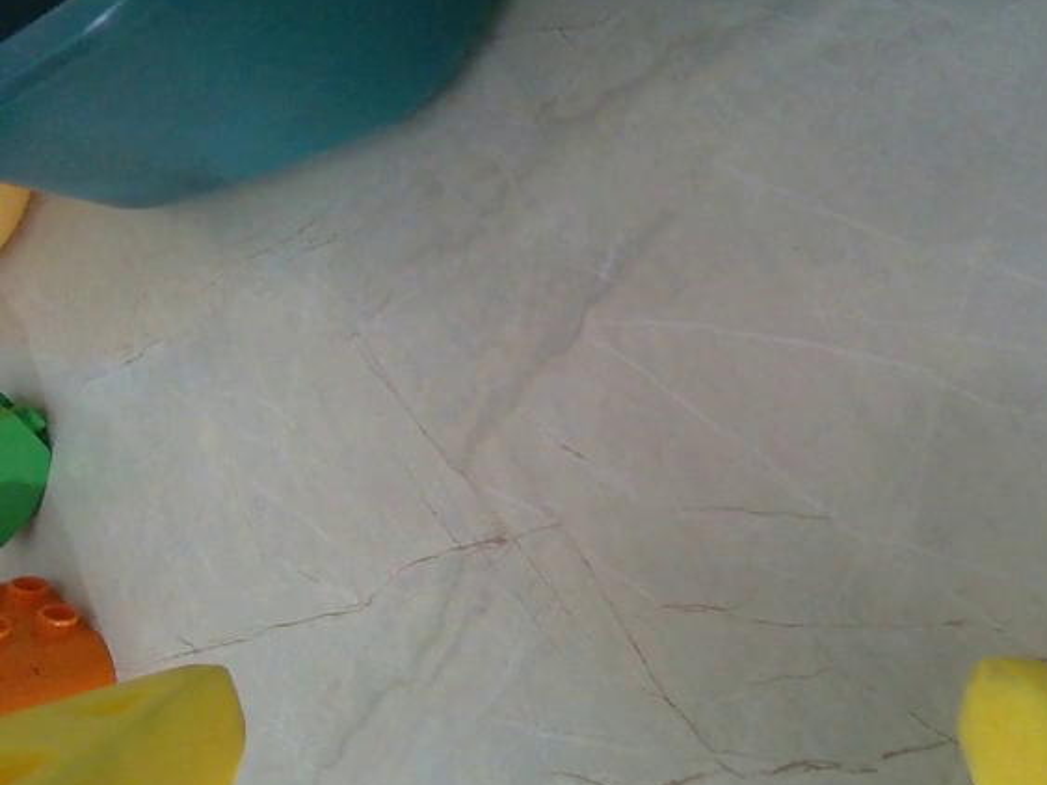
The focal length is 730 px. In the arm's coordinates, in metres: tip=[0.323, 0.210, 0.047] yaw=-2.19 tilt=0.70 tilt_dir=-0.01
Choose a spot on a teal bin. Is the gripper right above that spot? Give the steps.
Teal bin: at (224, 60)
Spot straight below the gripper: (688, 646)
Gap right in the picture ≈ -0.057 m
Gap up in the picture ≈ 0.095 m
Picture right, in the arm's axes = (cos(yaw), sin(yaw)) = (cos(-2.19), sin(-2.19)) = (-0.580, -0.814)
Picture up, in the arm's axes = (-sin(yaw), cos(yaw)) = (0.814, -0.580)
Move = gap right * picture right + gap up * picture up = -0.057 * (-0.580, -0.814) + 0.095 * (0.814, -0.580) = (0.110, -0.009) m
Target = tip + move = (0.323, 0.210) + (0.110, -0.009) = (0.433, 0.201) m
Length of the move = sqrt(0.110^2 + (-0.009)^2) = 0.110 m
Lined up (within 0.02 m)? 0.110 >= 0.02, so no
